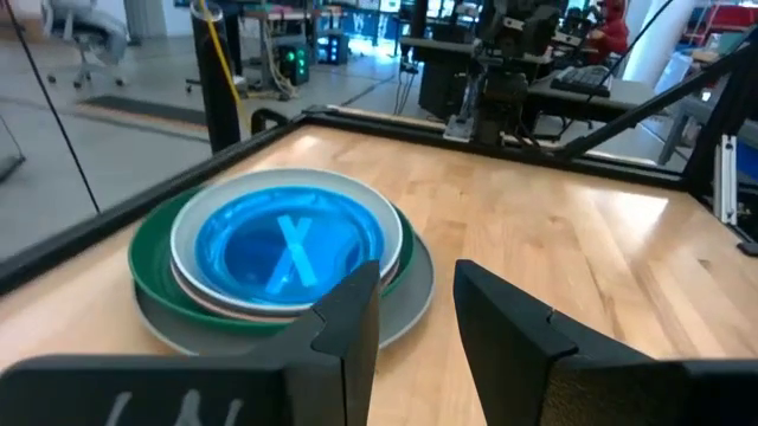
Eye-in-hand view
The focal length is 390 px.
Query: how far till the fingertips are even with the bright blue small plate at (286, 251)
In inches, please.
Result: 8.2 inches
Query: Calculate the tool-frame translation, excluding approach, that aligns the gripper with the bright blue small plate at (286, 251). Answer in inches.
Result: Left 3.7 inches, down 3.4 inches
